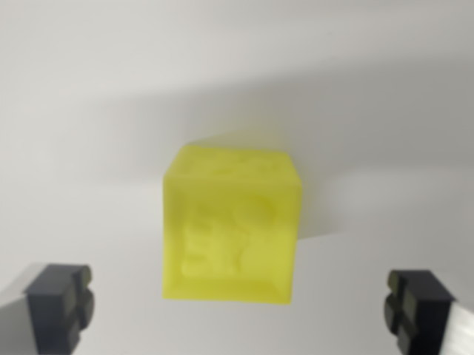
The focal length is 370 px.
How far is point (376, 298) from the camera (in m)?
0.217
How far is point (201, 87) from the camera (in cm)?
18.3
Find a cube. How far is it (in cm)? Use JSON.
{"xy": [232, 200], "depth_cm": 14.8}
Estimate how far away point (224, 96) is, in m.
0.184
